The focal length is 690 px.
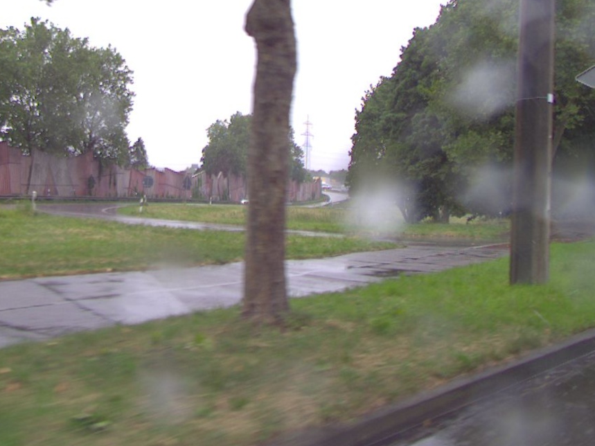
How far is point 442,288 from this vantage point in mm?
10151

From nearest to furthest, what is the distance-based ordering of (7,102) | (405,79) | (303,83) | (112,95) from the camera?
1. (303,83)
2. (405,79)
3. (7,102)
4. (112,95)

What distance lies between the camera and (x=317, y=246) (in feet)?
57.7

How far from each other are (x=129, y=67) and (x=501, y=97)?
1924 inches

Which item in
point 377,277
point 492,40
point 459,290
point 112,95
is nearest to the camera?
point 459,290

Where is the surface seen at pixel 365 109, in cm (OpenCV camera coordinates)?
(660, -1113, 7194)

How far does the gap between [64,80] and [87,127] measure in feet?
28.6

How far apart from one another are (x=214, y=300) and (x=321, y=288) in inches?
82.7

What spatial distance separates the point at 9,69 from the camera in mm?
54045

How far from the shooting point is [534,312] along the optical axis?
322 inches

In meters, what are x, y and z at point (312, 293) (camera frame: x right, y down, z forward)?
(0.17, 0.89, 9.43)

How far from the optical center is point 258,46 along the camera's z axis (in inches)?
253

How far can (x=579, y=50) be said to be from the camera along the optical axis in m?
39.2

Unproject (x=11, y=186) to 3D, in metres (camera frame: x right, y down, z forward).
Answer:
(-25.28, -2.99, 57.58)

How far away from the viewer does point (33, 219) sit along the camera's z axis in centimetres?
2366

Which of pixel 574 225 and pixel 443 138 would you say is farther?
pixel 443 138

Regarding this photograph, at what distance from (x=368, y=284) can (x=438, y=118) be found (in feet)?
130

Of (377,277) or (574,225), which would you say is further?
(574,225)

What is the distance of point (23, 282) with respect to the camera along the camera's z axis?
9.56 metres

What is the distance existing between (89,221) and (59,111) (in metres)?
42.6

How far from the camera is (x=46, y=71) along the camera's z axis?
6195 centimetres

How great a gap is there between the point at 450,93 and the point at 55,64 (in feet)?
121

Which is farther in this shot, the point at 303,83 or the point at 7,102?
the point at 7,102
